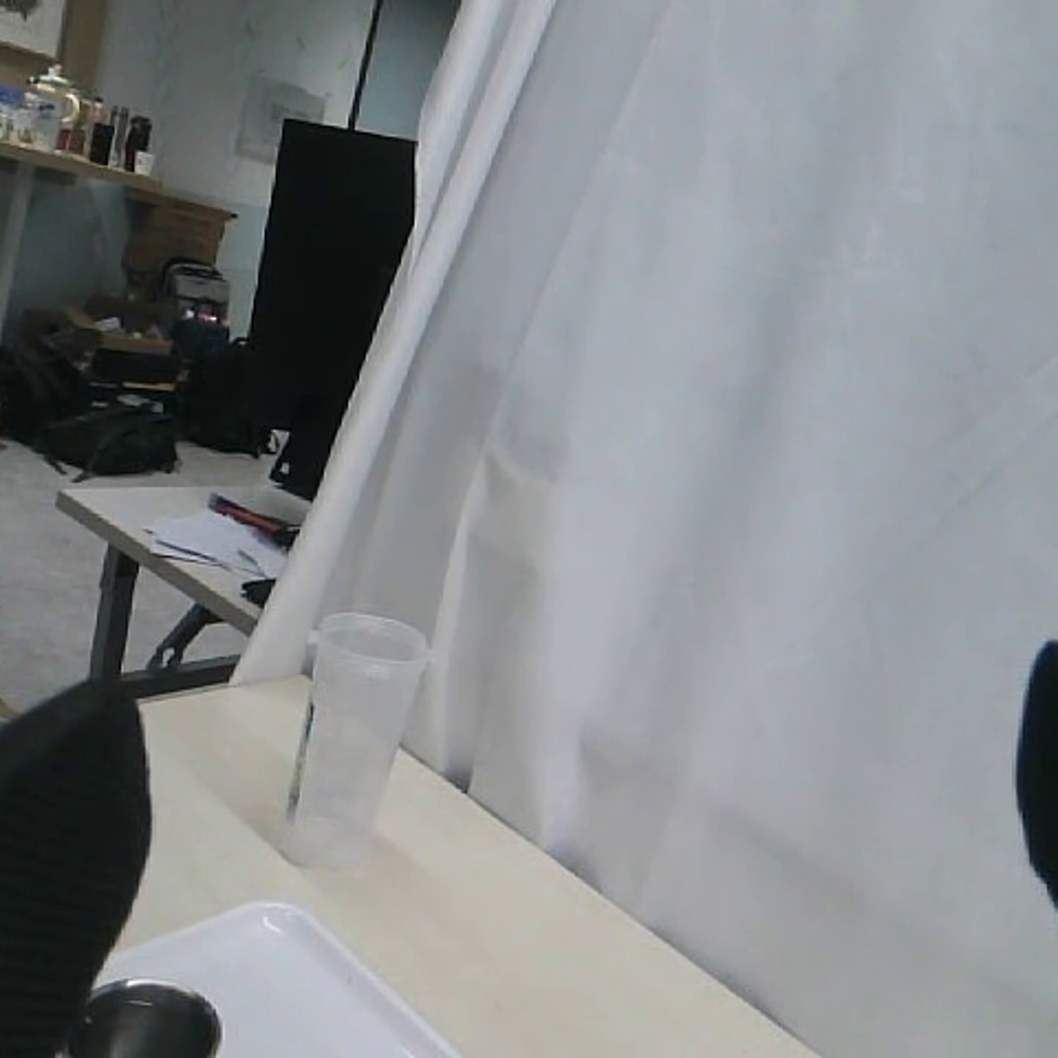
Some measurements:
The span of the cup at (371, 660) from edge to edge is 0.07 metres.
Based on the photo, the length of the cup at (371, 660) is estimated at 0.19 metres.
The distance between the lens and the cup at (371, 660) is 0.78 metres.
